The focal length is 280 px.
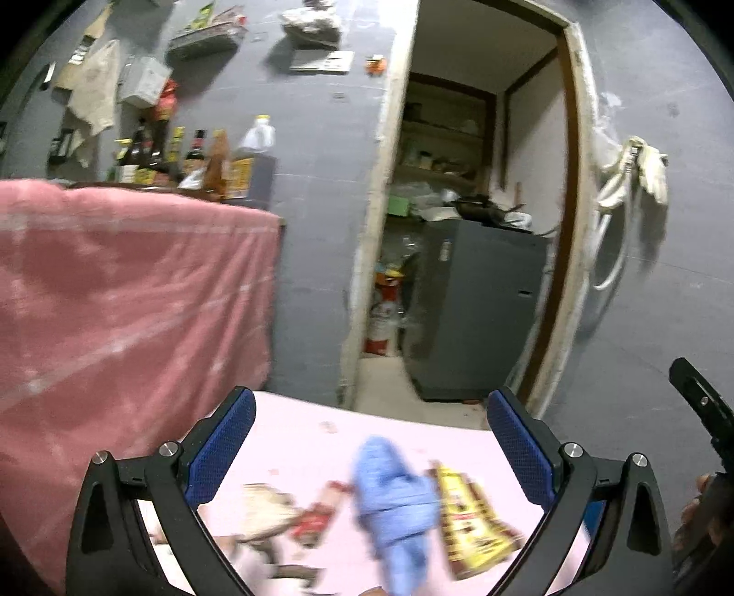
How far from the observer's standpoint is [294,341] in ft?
2.567

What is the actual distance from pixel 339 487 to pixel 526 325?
124.0 centimetres

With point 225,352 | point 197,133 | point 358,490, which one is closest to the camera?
point 358,490

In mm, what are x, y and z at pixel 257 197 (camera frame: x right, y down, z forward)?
(-243, -243, 543)

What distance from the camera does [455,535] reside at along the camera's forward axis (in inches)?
7.02

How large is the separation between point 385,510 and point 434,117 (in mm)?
2303

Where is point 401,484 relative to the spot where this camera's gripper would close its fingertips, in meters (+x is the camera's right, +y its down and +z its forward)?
(0.026, 0.108, 0.066)

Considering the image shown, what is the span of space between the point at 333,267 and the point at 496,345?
0.880 metres

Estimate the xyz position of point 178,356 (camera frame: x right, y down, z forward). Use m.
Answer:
(-0.231, 0.057, 0.282)

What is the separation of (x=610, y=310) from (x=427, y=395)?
0.895m

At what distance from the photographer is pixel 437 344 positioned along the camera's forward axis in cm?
119.3

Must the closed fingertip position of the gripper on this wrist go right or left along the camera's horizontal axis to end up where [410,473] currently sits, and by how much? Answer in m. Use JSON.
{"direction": "right", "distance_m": 0.036}

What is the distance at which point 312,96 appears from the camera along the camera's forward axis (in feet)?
1.980

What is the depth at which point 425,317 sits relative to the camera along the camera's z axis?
1360mm

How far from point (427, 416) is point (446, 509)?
1.030 m

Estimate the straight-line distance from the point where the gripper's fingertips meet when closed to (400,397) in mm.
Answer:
1259

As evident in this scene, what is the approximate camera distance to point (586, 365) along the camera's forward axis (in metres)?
0.782

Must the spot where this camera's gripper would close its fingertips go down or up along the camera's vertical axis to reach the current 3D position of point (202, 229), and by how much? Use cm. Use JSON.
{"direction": "up", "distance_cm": 13.8}

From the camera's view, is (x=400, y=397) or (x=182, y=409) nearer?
(x=182, y=409)

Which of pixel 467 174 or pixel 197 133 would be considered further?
pixel 467 174

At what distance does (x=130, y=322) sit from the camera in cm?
19.4

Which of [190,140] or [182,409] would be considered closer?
[182,409]

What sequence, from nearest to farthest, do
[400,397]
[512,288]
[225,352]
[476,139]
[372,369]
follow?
[225,352] → [512,288] → [400,397] → [372,369] → [476,139]

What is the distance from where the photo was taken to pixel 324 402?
33.06 inches

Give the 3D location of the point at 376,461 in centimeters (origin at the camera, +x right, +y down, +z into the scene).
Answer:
(0.7, 14.1, 23.5)

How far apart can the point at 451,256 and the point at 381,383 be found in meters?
0.727

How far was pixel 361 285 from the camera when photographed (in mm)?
758
